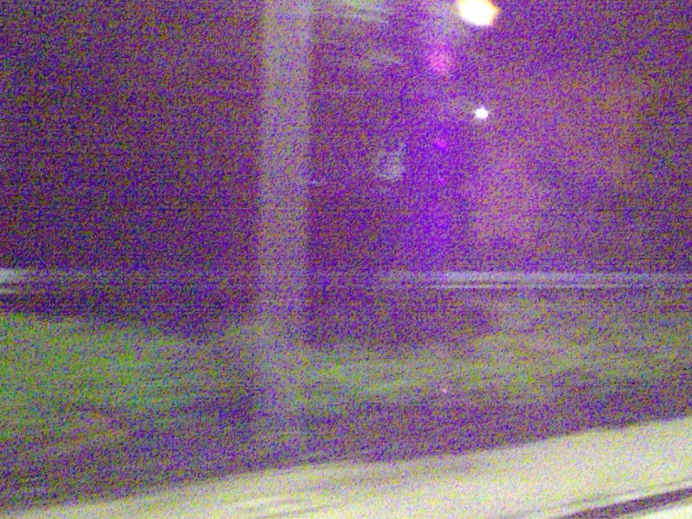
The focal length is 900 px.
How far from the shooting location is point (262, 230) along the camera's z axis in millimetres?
22290

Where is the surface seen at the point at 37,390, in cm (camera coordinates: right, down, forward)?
(-273, 113, 829)

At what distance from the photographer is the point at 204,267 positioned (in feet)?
44.4

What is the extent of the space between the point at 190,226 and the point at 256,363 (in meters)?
12.5

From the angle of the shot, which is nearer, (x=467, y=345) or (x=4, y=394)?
(x=4, y=394)

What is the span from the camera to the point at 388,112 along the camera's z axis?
41.4ft

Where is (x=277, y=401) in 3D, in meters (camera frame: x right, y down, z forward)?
(-0.61, 1.26, 8.30)

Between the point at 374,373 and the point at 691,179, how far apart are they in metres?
9.89

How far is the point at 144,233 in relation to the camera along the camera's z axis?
2048 cm

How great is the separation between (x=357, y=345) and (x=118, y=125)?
1207cm

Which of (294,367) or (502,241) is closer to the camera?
(294,367)

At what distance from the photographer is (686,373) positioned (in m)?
13.8

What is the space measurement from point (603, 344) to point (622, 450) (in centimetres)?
443

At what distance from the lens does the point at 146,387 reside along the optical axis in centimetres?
870

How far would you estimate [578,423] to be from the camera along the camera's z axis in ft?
34.2

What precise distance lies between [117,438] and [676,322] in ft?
36.0

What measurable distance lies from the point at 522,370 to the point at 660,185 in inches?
335

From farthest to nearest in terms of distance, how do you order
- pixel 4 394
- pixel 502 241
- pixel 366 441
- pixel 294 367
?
pixel 502 241, pixel 294 367, pixel 366 441, pixel 4 394

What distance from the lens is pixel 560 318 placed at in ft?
48.3

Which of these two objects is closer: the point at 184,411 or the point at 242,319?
the point at 184,411

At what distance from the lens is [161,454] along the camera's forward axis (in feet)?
25.3

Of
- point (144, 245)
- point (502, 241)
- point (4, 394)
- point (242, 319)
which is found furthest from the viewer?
point (502, 241)

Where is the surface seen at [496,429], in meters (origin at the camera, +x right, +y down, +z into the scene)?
(1.66, 1.81, 9.70)
